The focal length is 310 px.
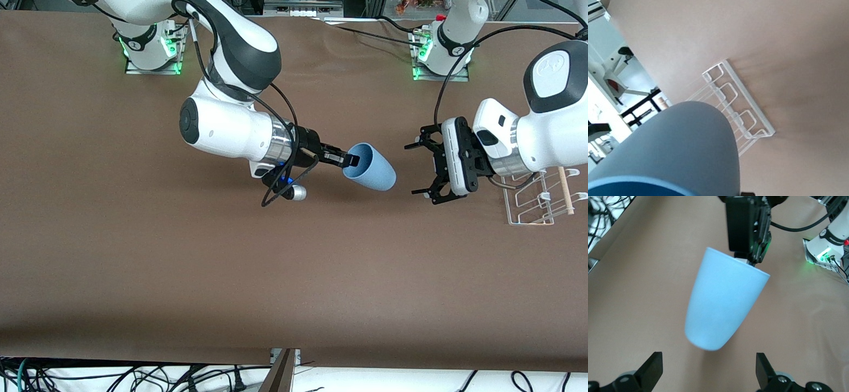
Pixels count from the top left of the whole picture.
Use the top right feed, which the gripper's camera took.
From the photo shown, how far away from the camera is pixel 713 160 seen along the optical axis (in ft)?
0.467

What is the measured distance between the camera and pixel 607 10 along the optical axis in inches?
46.33

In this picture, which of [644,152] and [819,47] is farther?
[819,47]

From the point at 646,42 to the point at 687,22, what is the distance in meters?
0.320

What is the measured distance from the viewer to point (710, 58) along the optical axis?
826mm

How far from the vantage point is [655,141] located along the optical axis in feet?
0.463

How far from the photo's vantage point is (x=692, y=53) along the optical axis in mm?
884

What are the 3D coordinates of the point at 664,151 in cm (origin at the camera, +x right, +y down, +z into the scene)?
(-2.2, 2.2, 13.4)

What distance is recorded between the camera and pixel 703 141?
0.492 ft

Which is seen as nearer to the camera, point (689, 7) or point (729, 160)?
point (729, 160)

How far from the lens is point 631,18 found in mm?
1064

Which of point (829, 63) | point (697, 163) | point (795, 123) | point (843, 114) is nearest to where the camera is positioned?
point (697, 163)

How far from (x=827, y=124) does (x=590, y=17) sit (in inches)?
36.97

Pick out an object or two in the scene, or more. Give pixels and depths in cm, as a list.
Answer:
- rack (734,108): 88.0 cm
- cup (664,169): 12.2 cm

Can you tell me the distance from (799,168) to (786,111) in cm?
20.4

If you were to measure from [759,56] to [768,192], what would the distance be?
58.9cm

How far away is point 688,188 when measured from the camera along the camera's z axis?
0.385 feet

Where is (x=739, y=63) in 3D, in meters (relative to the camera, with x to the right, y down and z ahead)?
(0.052, -0.081, 0.733)
